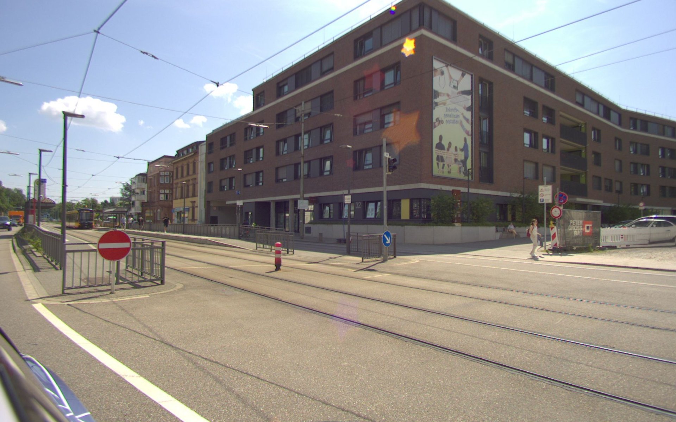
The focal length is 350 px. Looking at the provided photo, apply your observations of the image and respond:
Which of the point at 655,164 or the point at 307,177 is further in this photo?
the point at 655,164

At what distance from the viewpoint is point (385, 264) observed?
40.8 feet

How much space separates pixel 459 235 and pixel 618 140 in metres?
42.5

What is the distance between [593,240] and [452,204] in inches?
301

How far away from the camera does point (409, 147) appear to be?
24895 mm

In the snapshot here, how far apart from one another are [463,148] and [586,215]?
1059cm

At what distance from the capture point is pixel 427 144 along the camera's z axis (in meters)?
24.6

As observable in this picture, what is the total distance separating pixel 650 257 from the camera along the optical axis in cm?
1490

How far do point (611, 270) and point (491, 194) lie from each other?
18.4m

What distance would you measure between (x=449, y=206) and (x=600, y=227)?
798cm

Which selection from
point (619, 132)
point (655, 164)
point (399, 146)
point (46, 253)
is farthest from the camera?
point (655, 164)

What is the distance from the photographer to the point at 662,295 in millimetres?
7126

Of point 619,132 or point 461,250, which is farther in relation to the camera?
point 619,132

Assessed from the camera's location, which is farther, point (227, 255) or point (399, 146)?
point (399, 146)

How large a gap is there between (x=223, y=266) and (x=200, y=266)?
807 millimetres

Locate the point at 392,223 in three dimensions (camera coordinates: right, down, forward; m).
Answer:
(4.20, 0.96, 24.86)

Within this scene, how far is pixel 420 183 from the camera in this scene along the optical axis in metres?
24.2

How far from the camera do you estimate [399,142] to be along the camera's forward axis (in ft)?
84.9

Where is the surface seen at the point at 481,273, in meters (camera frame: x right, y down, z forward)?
(4.25, 1.78, 10.04)

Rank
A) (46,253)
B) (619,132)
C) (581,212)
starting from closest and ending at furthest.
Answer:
(46,253) → (581,212) → (619,132)

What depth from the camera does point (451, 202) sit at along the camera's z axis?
74.8ft

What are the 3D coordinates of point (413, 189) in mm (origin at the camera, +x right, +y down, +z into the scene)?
(5715, -1377, 24729)

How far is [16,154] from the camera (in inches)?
1486
